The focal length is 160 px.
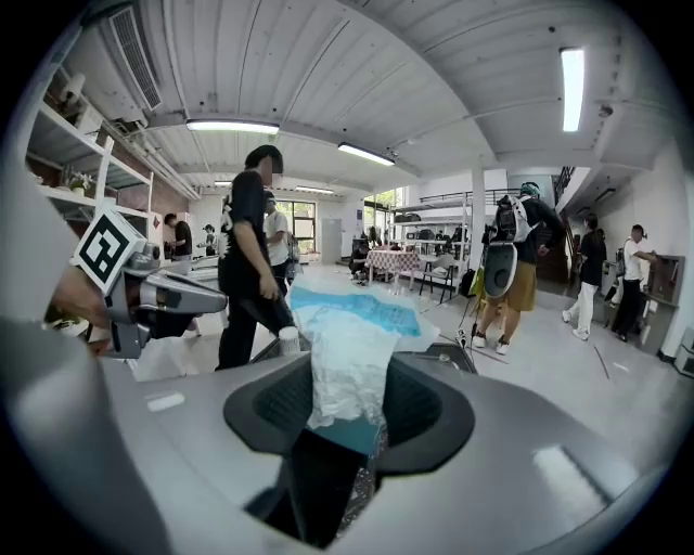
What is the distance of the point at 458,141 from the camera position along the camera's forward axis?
6.569ft

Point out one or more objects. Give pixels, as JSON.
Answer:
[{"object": "wrapper", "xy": [349, 363]}]

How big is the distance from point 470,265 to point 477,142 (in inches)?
88.07

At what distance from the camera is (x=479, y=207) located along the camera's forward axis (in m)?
2.510

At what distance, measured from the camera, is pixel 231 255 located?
683 mm

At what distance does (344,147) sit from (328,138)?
352mm

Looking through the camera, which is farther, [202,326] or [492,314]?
[202,326]

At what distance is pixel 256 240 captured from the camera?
26.76 inches

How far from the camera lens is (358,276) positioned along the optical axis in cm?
397.4

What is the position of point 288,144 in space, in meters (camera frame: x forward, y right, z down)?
(2.404, -1.098, -2.334)

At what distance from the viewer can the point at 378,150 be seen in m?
2.727

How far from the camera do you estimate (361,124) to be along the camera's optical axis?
1956 mm

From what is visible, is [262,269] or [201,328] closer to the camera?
[262,269]

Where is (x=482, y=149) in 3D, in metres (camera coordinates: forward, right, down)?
(1.996, 2.354, -2.222)

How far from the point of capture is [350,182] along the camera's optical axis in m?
4.338

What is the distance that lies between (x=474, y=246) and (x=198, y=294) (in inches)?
143.91

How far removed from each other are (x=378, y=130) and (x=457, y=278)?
113.93 inches

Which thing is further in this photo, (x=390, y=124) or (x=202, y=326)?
(x=390, y=124)
